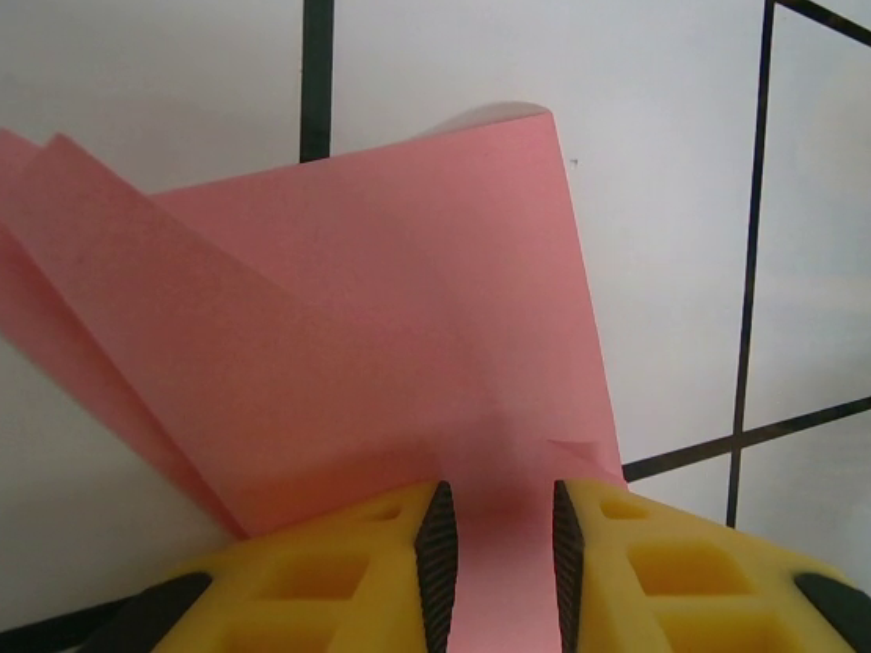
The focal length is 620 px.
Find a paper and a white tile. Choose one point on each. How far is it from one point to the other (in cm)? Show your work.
Paper: at (311, 338), depth ≈ 8.0 cm
White tile: at (851, 123), depth ≈ 15.9 cm
Difference in the image plane ≈ 12.6 cm
Depth difference = 15.9 − 8.0 = 7.9 cm
Distance = √(difference in the image plane² + depth difference²) = √(12.6² + 7.9²) = 14.9 cm
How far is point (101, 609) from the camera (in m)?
0.069
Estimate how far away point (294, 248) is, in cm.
7.8
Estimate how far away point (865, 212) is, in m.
0.169
